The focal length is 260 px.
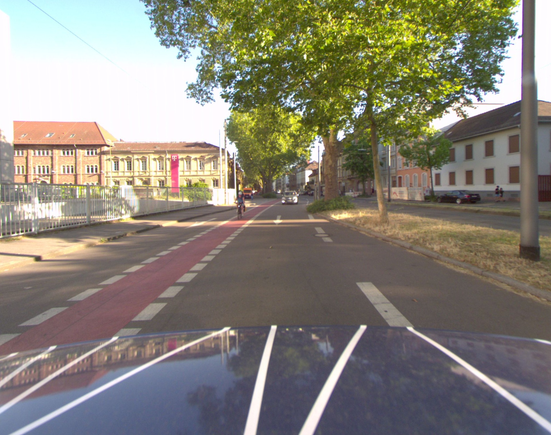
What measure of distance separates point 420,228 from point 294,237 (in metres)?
4.30

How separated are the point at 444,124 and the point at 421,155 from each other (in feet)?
36.9

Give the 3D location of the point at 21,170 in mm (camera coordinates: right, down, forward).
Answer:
(-49918, -9343, 51039)

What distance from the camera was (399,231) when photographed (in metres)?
8.81

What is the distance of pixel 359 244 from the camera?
7996 millimetres

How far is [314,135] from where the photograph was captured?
39.7ft

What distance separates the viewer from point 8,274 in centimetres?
620

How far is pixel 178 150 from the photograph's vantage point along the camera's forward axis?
5304 cm

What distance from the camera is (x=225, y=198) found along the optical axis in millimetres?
33439

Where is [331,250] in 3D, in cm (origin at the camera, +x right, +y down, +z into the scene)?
(154, 87, 738)

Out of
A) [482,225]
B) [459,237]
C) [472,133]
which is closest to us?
[459,237]

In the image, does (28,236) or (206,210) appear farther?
(206,210)

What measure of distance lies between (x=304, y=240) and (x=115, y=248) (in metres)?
6.25

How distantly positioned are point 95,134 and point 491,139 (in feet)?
221

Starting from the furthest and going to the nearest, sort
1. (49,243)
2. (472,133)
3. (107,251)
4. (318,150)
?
(472,133)
(318,150)
(49,243)
(107,251)

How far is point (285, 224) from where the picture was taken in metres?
13.3

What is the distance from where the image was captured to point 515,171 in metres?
27.4

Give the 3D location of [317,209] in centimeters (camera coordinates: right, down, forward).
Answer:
(281, -55, 1764)

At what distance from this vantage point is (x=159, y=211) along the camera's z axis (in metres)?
18.7

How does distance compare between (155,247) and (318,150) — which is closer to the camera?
(155,247)

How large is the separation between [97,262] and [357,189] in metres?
66.8

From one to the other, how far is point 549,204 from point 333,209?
71.9 feet
